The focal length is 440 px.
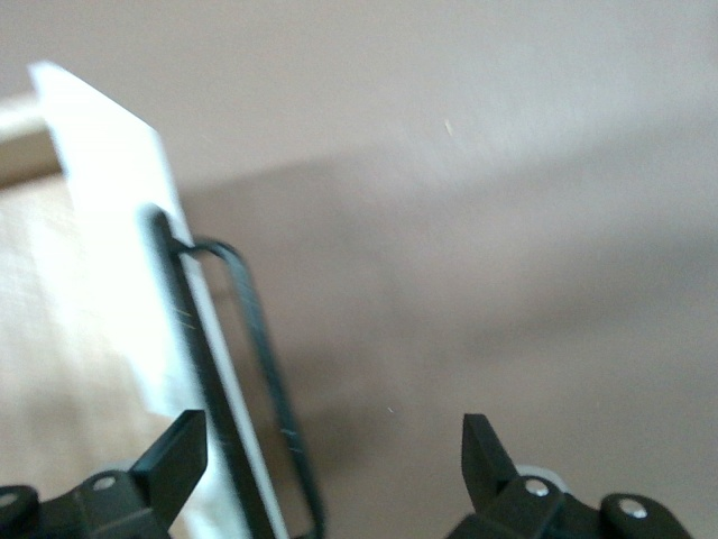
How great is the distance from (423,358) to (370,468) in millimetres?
103

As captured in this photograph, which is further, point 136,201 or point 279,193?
point 279,193

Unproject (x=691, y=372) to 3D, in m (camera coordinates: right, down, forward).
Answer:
(0.277, 0.082, 0.362)

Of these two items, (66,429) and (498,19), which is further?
(498,19)

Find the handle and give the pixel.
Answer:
(264, 359)

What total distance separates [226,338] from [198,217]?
10.2 centimetres

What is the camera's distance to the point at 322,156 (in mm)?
352

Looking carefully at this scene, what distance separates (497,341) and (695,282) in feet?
0.57

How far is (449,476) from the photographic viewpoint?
36.4 cm

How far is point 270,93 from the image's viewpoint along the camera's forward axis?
1.145 feet

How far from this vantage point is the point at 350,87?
0.35 metres

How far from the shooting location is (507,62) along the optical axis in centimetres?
34.9

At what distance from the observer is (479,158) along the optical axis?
13.88 inches

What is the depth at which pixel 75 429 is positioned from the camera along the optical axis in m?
0.29

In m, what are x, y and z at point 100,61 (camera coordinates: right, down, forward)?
(-0.211, -0.171, 0.347)

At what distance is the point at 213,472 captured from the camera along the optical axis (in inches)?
7.60

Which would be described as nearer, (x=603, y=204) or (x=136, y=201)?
(x=136, y=201)

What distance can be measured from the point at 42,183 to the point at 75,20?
156 millimetres
